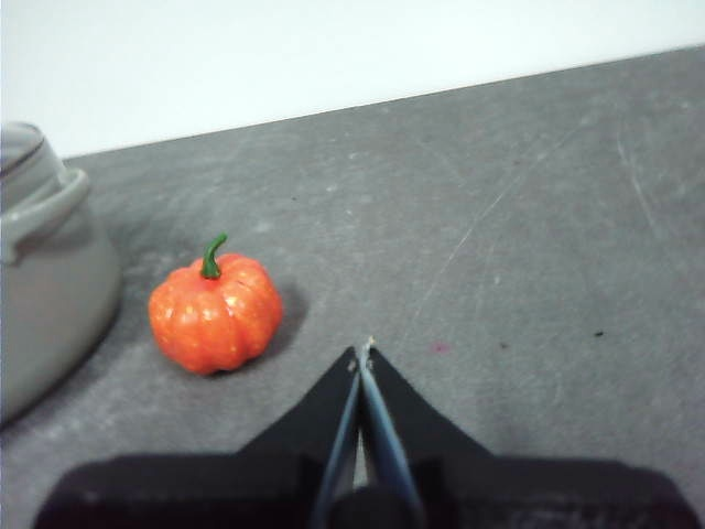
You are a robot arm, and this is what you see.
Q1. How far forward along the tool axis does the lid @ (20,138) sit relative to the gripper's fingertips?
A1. Approx. 252 millimetres.

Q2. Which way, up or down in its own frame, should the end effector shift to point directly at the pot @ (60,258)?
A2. Down.

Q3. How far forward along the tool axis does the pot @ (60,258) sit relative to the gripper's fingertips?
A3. Approx. 177 millimetres.

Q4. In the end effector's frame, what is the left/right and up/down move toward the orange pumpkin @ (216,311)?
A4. 84 millimetres to the left / 60 millimetres down.

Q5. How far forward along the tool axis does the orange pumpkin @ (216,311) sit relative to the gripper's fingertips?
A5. Approx. 146 millimetres.

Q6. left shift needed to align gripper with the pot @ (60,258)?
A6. Yes.

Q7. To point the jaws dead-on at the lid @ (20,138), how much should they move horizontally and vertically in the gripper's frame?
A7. 245 millimetres to the left / 26 millimetres up.

